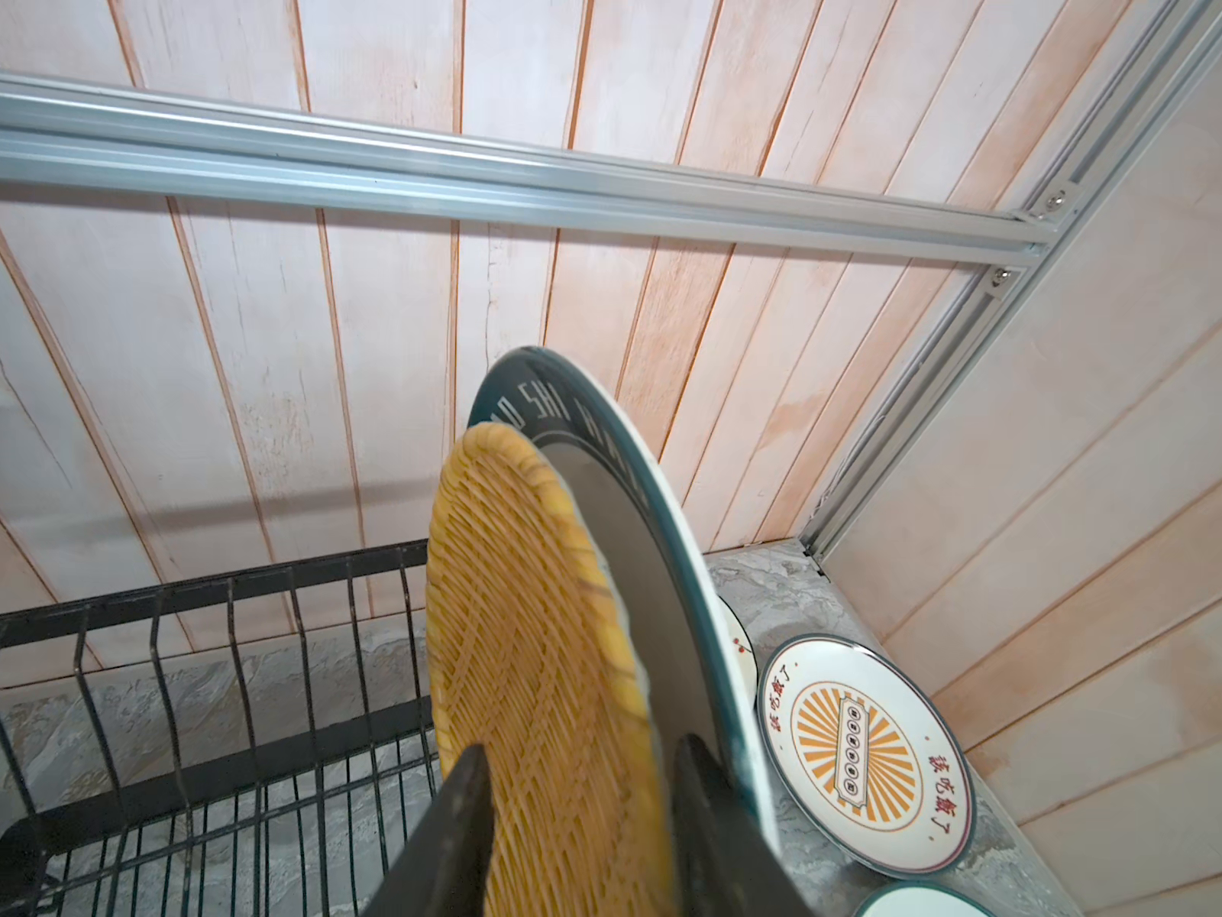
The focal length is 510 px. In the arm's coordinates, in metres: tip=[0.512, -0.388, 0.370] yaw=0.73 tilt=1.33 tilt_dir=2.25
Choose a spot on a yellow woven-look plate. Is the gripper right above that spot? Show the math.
Yellow woven-look plate: at (589, 778)
Where the gripper would land: (540, 857)
Error right in the picture: about 0.007 m
Error up in the picture: about 0.007 m
Picture right, in the arm's axes = (cos(yaw), sin(yaw)) = (cos(0.73), sin(0.73)) = (0.745, 0.667)
Picture up, in the arm's axes = (-sin(yaw), cos(yaw)) = (-0.667, 0.745)
Move = error right * picture right + error up * picture up = 0.007 * (0.745, 0.667) + 0.007 * (-0.667, 0.745) = (0.001, 0.010) m
Target = tip + move = (0.512, -0.388) + (0.001, 0.010) = (0.513, -0.378) m
Distance to move = sqrt(0.001^2 + 0.010^2) = 0.010 m
Lined up (within 0.02 m)? 0.010 < 0.02, so yes
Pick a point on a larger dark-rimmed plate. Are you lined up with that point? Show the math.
Larger dark-rimmed plate: at (538, 396)
Where the gripper would land: (540, 857)
Error right in the picture: about -0.014 m
Error up in the picture: about 0.089 m
Picture right, in the arm's axes = (cos(yaw), sin(yaw)) = (cos(0.73), sin(0.73)) = (0.745, 0.667)
Picture up, in the arm's axes = (-sin(yaw), cos(yaw)) = (-0.667, 0.745)
Move = error right * picture right + error up * picture up = -0.014 * (0.745, 0.667) + 0.089 * (-0.667, 0.745) = (-0.070, 0.057) m
Target = tip + move = (0.512, -0.388) + (-0.070, 0.057) = (0.442, -0.331) m
Distance to move = sqrt((-0.070)^2 + 0.057^2) = 0.090 m
Lined up (within 0.02 m)? 0.090 >= 0.02, so no
